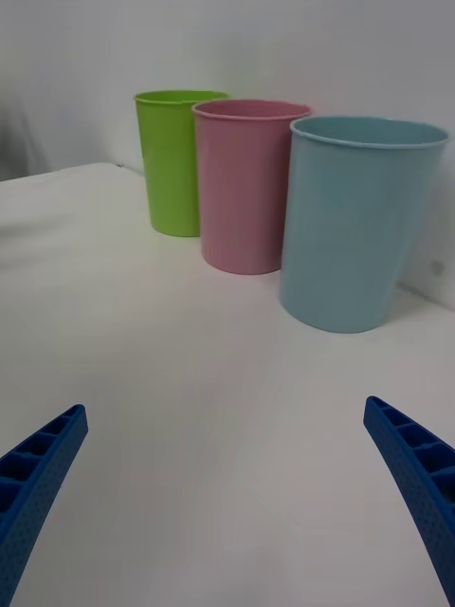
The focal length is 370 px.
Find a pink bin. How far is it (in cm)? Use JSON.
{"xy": [246, 190], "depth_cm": 49.2}
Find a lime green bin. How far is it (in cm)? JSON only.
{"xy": [176, 161], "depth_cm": 58.9}
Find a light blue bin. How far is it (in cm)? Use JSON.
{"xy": [354, 228], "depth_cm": 38.0}
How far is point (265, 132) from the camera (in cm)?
44.4
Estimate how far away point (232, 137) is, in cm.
45.3
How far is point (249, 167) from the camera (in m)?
0.47
